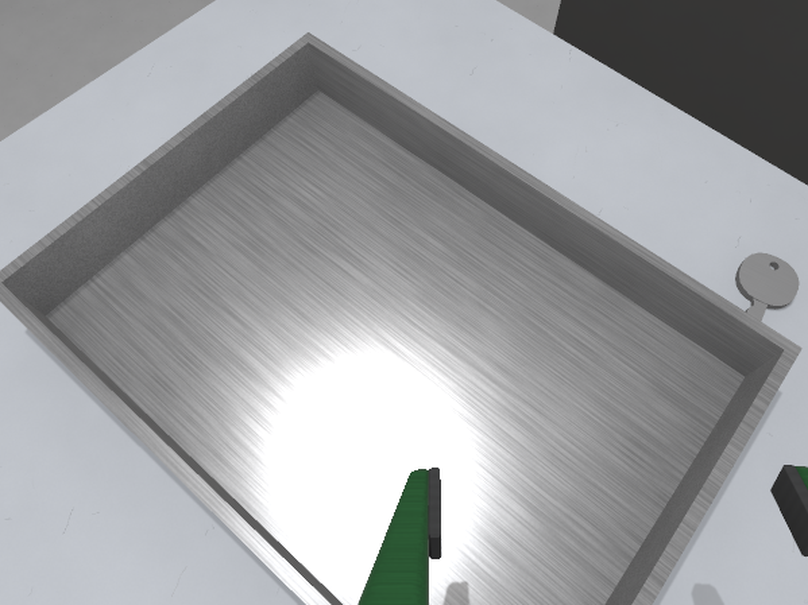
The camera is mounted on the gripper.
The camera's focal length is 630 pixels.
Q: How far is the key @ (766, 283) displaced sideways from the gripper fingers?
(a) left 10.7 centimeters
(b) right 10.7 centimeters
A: (b) right 10.7 centimeters
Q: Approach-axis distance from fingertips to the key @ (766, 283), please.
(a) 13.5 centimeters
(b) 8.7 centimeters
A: (a) 13.5 centimeters
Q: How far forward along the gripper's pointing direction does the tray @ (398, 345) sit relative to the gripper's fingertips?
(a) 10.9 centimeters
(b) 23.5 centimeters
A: (a) 10.9 centimeters
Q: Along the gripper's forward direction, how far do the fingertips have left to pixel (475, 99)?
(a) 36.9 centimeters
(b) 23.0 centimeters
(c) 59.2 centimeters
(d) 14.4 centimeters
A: (b) 23.0 centimeters
